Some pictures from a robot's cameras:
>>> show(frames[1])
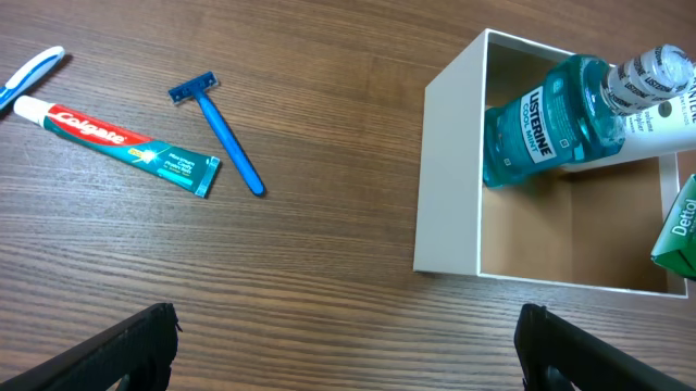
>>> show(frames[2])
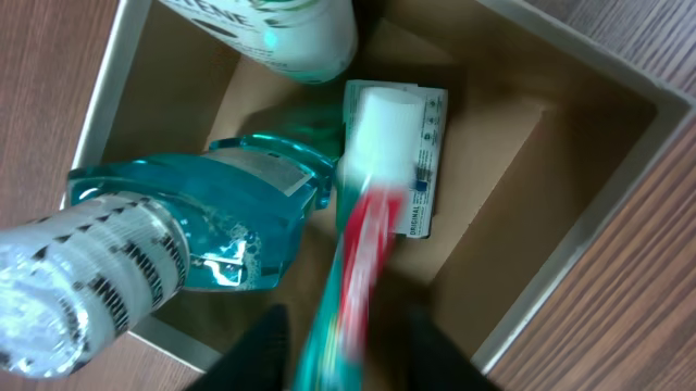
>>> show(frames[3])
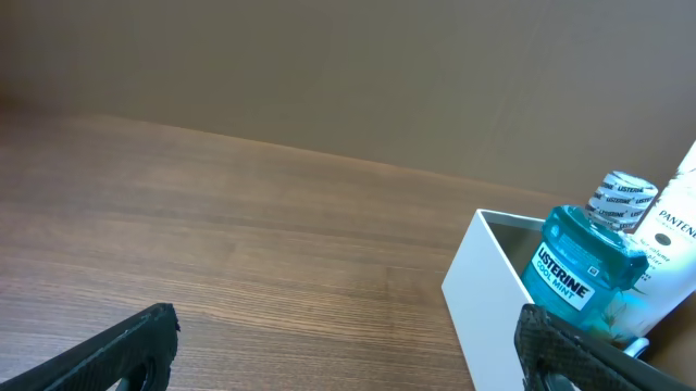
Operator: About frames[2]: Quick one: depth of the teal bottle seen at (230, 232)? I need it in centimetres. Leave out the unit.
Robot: 10.3
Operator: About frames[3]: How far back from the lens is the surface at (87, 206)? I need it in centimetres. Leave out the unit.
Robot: 38.0
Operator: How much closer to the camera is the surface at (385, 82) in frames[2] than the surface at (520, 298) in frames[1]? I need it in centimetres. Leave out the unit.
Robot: 13.3
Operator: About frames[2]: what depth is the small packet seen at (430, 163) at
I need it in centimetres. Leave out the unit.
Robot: 19.7
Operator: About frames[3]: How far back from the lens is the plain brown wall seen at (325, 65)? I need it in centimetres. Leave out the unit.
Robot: 55.1
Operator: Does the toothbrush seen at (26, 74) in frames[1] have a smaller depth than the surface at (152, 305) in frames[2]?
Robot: no
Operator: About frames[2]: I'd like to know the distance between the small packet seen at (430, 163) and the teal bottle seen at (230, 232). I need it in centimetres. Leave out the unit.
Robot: 12.6
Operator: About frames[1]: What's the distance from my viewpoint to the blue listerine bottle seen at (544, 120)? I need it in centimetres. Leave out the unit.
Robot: 25.9
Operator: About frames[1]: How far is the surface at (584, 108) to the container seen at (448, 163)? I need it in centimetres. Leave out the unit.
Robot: 9.8
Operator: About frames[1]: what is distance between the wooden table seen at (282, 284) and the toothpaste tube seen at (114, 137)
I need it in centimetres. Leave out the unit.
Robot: 17.4
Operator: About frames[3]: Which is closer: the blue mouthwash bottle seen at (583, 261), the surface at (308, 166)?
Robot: blue mouthwash bottle seen at (583, 261)
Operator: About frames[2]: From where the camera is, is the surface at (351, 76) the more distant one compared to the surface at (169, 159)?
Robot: yes
